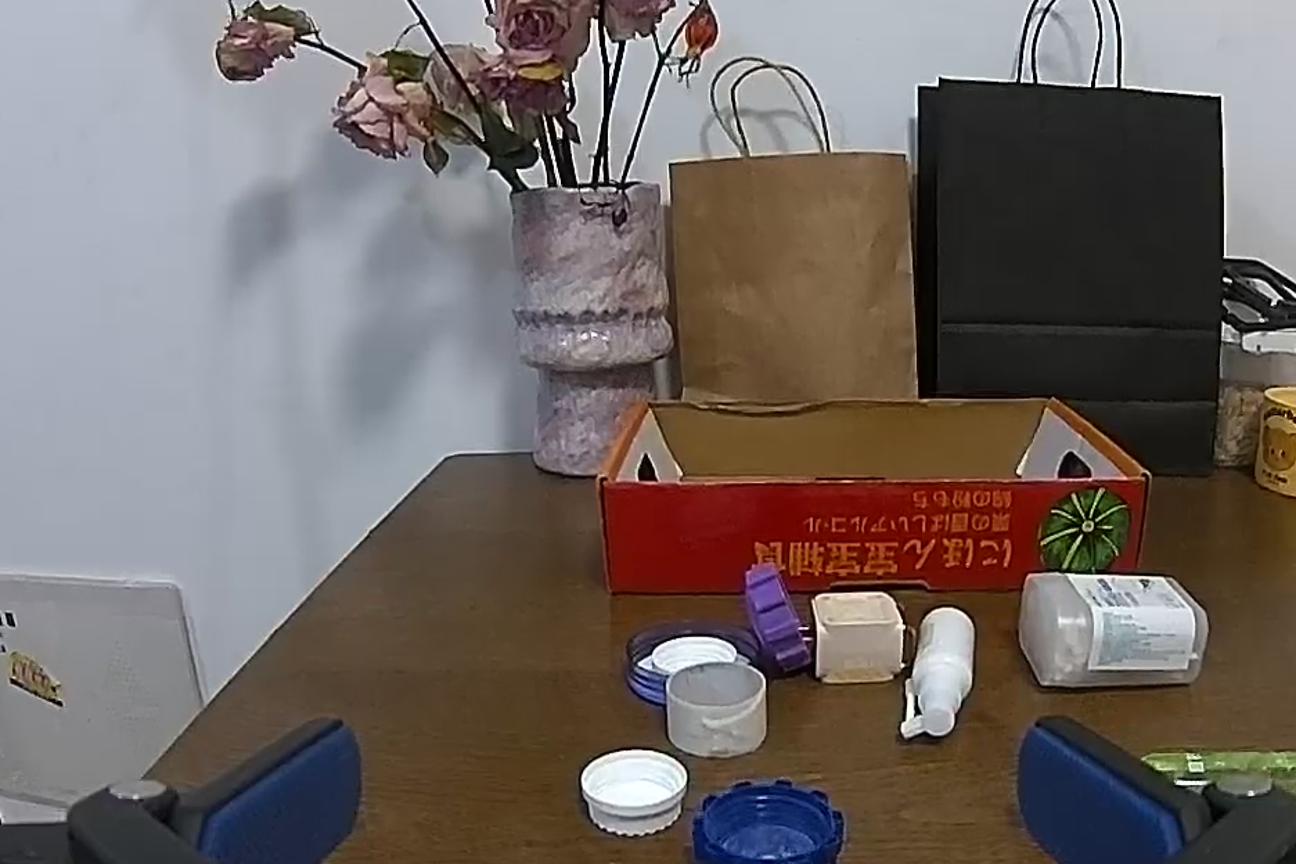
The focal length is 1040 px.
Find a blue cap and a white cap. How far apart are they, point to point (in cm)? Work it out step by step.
Blue cap: at (769, 839), depth ≈ 35.7 cm
White cap: at (633, 791), depth ≈ 38.8 cm
Offset in the image plane ≈ 5.1 cm
Depth offset = 38.8 − 35.7 = 3.1 cm
Distance = √(offset in the image plane² + depth offset²) = √(5.1² + 3.1²) = 6.0 cm
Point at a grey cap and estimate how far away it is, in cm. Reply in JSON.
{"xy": [716, 708], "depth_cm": 43.4}
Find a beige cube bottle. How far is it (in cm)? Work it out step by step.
Location: (855, 639)
Opposite edges: (815, 640), (905, 636)
Span in pixels = √((905 − 815)² + (640 − 636)²) = 90 px
Real span ≈ 4.5 cm
Distance = focal length × real span ÷ span in pixels = 1040 × 4.5 ÷ 90 = 52.0 cm
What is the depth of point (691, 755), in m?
0.442
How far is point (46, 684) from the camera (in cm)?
110.0
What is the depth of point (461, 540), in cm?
72.9
